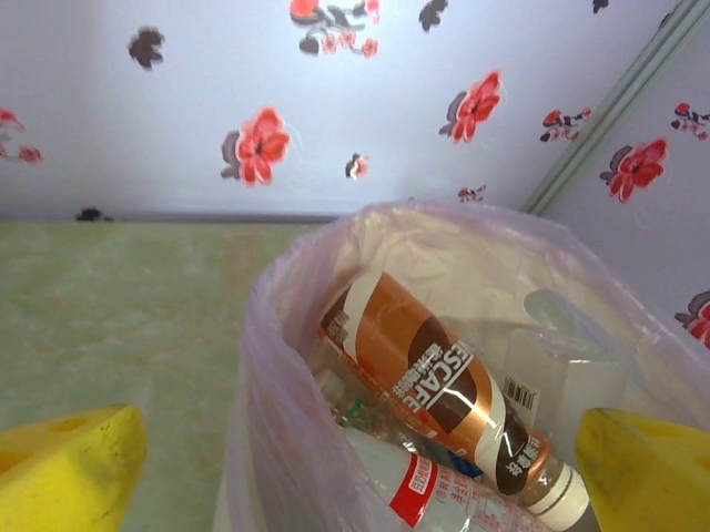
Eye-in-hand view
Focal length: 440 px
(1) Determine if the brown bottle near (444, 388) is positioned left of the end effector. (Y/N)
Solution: N
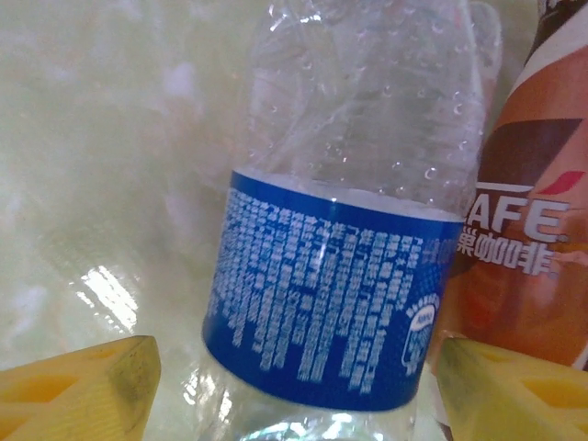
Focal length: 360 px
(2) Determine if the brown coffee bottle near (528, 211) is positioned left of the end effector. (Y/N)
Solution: N
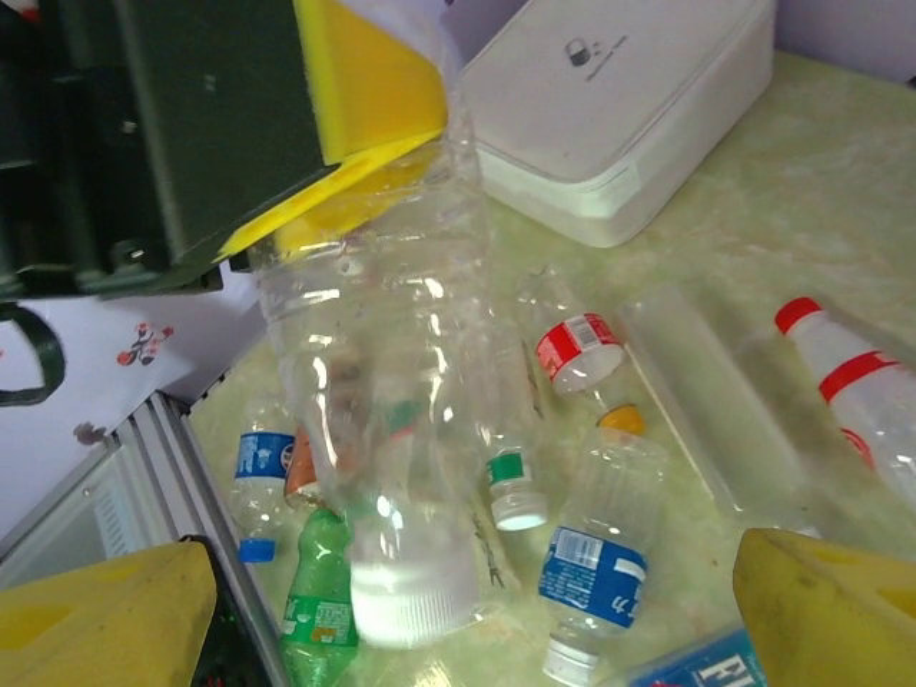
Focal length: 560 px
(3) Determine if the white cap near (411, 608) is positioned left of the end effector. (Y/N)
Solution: Y
